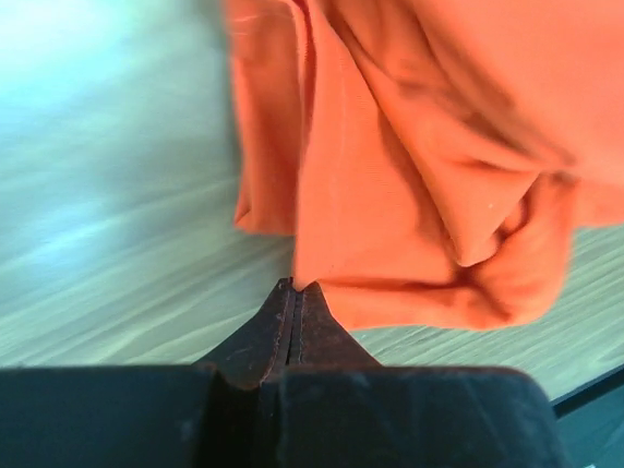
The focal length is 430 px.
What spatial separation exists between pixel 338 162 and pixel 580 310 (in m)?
0.191

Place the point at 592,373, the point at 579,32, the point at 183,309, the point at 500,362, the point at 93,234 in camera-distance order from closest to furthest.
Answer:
the point at 579,32, the point at 93,234, the point at 183,309, the point at 500,362, the point at 592,373

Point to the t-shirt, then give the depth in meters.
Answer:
(422, 158), 0.133 meters

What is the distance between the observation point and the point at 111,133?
13.0cm

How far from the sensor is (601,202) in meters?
0.181

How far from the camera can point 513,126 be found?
113 millimetres

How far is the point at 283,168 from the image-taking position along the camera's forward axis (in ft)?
0.459

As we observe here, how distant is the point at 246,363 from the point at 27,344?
0.394 ft

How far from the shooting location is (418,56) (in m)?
0.118

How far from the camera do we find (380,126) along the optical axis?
140 mm

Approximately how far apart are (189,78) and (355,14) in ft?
0.171

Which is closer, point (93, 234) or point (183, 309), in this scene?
point (93, 234)

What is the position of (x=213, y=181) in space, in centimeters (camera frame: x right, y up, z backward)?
(-3.4, 1.8, -14.6)

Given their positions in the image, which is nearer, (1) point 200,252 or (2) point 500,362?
(1) point 200,252

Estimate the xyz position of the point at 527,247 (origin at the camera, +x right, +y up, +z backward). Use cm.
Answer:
(8.2, -0.5, -16.1)

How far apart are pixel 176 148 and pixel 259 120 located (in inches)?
1.14

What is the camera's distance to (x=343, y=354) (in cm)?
8.1

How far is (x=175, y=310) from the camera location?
164 mm
